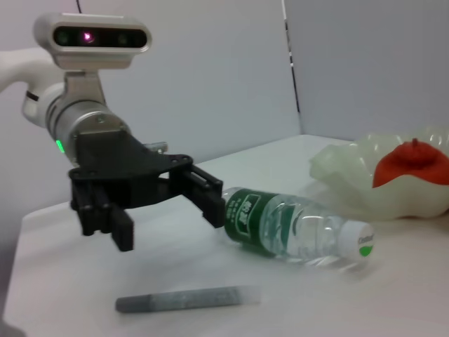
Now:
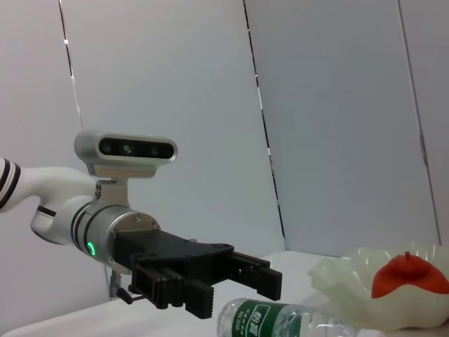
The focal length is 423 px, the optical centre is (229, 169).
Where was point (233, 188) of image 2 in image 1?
[245, 69]
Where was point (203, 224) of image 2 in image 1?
[213, 108]
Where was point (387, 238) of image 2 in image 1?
[404, 121]
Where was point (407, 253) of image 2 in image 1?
[414, 140]
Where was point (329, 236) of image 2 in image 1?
[344, 119]
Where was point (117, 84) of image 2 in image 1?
out of view
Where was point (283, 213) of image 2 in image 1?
[298, 94]
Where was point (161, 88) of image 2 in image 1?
out of view
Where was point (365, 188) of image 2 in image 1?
[385, 66]
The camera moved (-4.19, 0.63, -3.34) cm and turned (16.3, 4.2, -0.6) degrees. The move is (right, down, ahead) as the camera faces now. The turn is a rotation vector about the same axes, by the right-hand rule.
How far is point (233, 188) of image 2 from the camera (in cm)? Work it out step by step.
Same point in image 1: (245, 69)
Lens distortion: small
Without the rotation = (245, 69) rotated by (-16.3, -4.2, 0.6) degrees = (214, 191)
Disparity in x = 214 - 233 = -19 px
Pixels from centre = 214 - 229 = -15 px
Depth = (focal length * move right - pixels from centre * move ahead) / disparity = (423 * (-4.19) - (-15) * (-3.34)) / (-19) = (-1772.37 - 50.1) / (-19) = -1822.47 / (-19) = 95.9 cm
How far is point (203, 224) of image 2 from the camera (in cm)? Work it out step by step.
Same point in image 1: (213, 108)
Lens distortion: small
Without the rotation = (213, 108) rotated by (-16.3, -4.2, 0.6) degrees = (182, 229)
Disparity in x = 182 - 203 = -21 px
Pixels from centre = 182 - 229 = -47 px
Depth = (focal length * move right - pixels from centre * move ahead) / disparity = (423 * (-4.19) - (-47) * (-3.34)) / (-21) = (-1772.37 - 156.98) / (-21) = -1929.35 / (-21) = 91.9 cm
